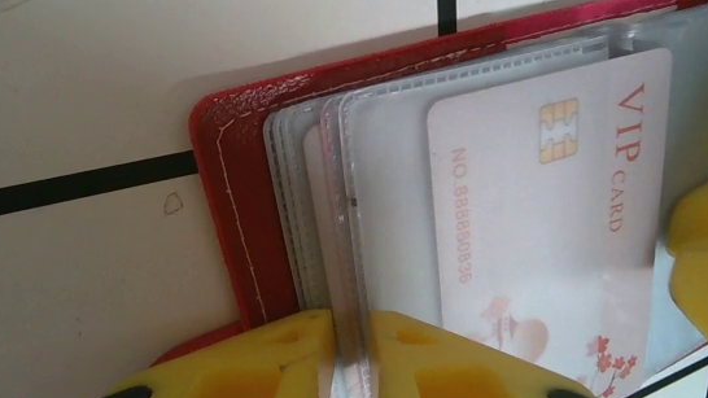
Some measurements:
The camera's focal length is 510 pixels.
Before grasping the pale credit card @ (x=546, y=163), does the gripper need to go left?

Nope.

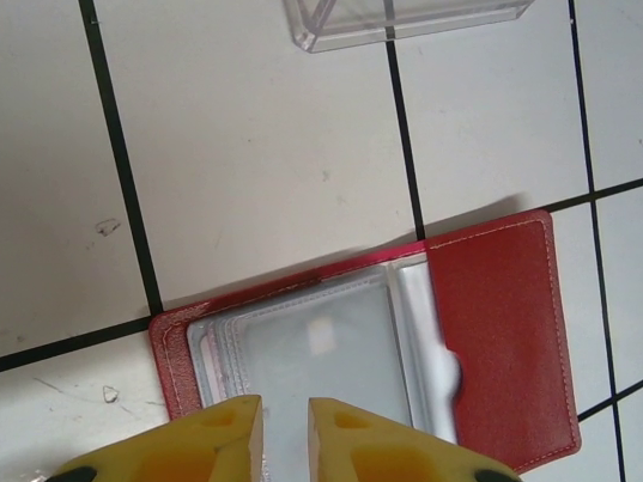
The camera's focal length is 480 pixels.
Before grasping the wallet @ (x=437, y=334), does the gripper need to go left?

Nope.

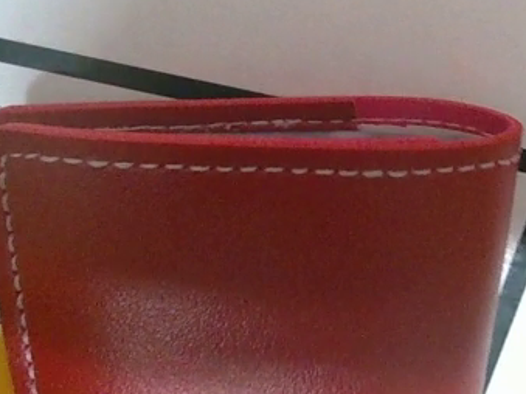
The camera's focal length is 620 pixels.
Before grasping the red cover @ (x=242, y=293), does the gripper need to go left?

Yep.

